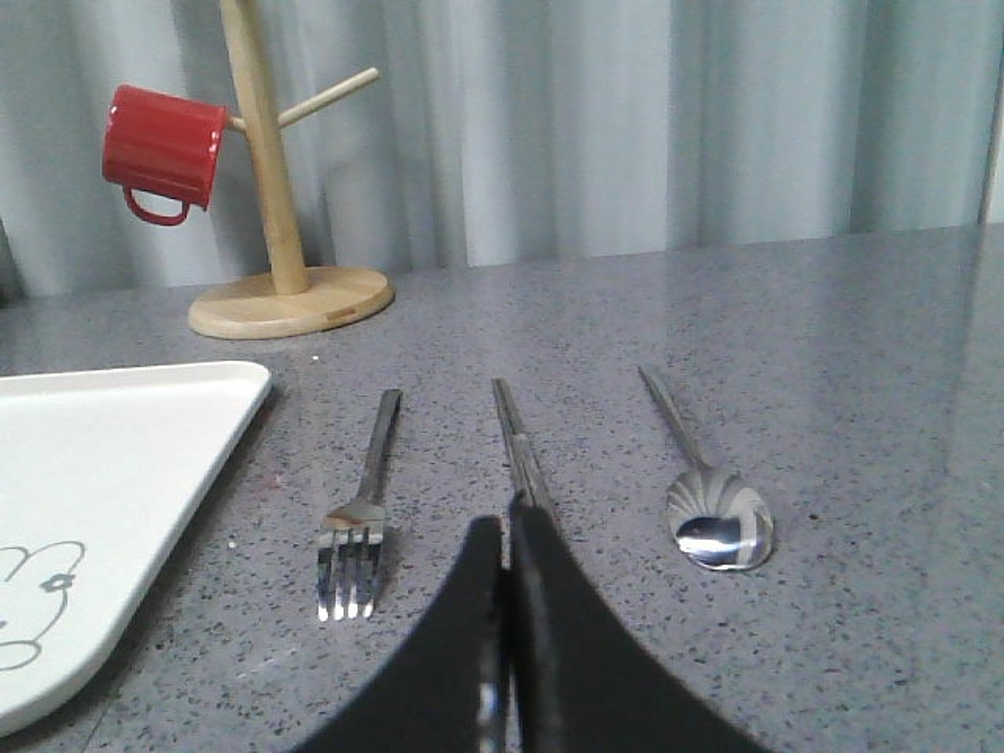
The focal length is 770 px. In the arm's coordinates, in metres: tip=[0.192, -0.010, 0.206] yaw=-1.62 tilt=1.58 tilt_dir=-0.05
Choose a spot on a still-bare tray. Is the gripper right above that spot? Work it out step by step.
Still-bare tray: at (110, 472)
Going straight down, the gripper lands: below the picture
Error right in the picture ≈ -0.195 m
Error up in the picture ≈ 0.221 m
Picture right, in the arm's axes = (cos(yaw), sin(yaw)) = (cos(-1.62), sin(-1.62)) = (-0.049, -0.999)
Picture up, in the arm's axes = (-sin(yaw), cos(yaw)) = (0.999, -0.049)
Move = error right × picture right + error up × picture up = -0.195 × (-0.049, -0.999) + 0.221 × (0.999, -0.049) = (0.230, 0.184) m
New position = tip + move = (0.192, -0.010) + (0.230, 0.184) = (0.422, 0.174) m
Distance to move = √(0.230² + 0.184²) = 0.295 m
Lined up (within 0.02 m)? 0.295 ≥ 0.02, so no
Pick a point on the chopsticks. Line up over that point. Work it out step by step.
Chopsticks: at (516, 447)
Going straight down, the gripper lands: below the picture
Error right in the picture ≈ -0.006 m
Error up in the picture ≈ 0.223 m
Picture right, in the arm's axes = (cos(yaw), sin(yaw)) = (cos(-1.62), sin(-1.62)) = (-0.049, -0.999)
Picture up, in the arm's axes = (-sin(yaw), cos(yaw)) = (0.999, -0.049)
Move = error right × picture right + error up × picture up = -0.006 × (-0.049, -0.999) + 0.223 × (0.999, -0.049) = (0.223, -0.005) m
New position = tip + move = (0.192, -0.010) + (0.223, -0.005) = (0.415, -0.015) m
Distance to move = √(0.223² + (-0.005)²) = 0.223 m
Lined up before the move (within 0.02 m)? 0.223 ≥ 0.02, so no
